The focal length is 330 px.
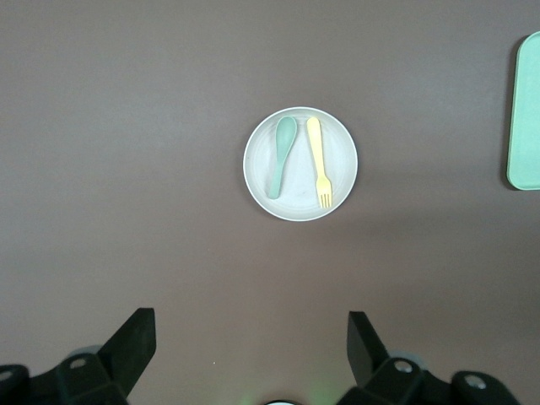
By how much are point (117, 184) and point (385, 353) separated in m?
0.593

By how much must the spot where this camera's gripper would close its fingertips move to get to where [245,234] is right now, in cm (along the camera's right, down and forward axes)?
(-4.0, -0.8, 45.3)

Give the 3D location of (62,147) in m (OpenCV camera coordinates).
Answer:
(-0.383, -0.107, 0.591)

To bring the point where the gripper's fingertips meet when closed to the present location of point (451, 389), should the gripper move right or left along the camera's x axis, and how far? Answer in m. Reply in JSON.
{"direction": "right", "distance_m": 0.065}

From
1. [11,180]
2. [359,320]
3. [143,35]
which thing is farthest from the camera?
[11,180]

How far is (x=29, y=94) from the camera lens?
57.5 cm

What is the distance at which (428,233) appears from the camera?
61.1 cm

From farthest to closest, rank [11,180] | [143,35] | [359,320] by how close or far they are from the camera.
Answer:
[11,180], [143,35], [359,320]

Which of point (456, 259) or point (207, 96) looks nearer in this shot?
point (207, 96)

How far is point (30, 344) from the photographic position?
665mm

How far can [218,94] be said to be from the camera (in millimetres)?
572

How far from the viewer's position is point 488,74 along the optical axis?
0.560m

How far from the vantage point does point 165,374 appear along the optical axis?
67.3 cm

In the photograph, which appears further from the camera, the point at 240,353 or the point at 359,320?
the point at 240,353

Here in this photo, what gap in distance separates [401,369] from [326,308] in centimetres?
56.0

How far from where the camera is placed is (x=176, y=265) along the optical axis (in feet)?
2.066

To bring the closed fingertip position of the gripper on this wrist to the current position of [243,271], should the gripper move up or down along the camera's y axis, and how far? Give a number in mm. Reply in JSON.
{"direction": "down", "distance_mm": 63}

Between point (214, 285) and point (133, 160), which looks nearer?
point (133, 160)

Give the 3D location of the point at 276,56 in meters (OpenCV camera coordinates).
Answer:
(0.006, -0.258, 0.559)

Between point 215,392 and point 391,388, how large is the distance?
690 millimetres

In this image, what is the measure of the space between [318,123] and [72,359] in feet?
1.708

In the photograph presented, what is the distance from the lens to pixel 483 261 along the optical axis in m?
0.619

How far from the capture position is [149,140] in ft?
1.928

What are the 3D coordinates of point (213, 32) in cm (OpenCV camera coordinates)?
(-10.0, -29.6, 55.3)

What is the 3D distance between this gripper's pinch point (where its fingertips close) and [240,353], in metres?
0.553

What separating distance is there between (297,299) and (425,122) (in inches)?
15.84

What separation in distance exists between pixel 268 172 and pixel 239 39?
23.3cm
